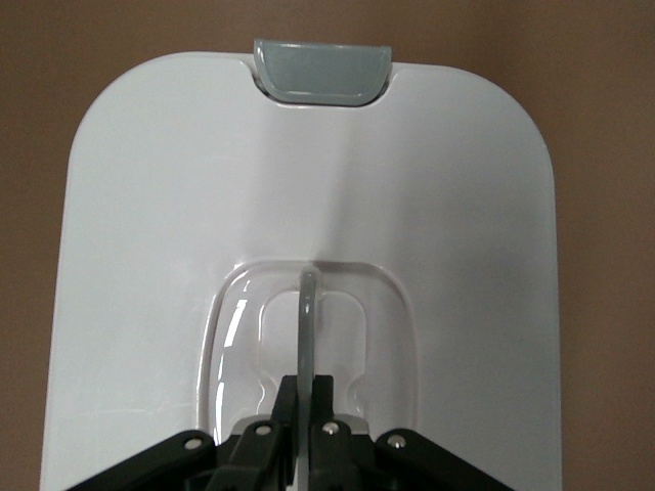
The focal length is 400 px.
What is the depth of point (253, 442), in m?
0.112
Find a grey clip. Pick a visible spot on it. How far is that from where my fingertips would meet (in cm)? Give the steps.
Where the fingertips would meet: at (305, 399), depth ≈ 16.4 cm
Grey clip: at (299, 72), depth ≈ 19.5 cm
Ahead = object depth - fingertip depth = 19.5 - 16.4 = 3.1 cm
Right of the fingertips ≈ -0.5 cm
Down from the fingertips ≈ -15.0 cm
Straight-line distance = √(ahead² + right² + down²) = √(3.1² + (-0.5)² + (-15.0)²) = 15.3 cm
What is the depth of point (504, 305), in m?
0.206
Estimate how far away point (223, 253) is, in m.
0.208
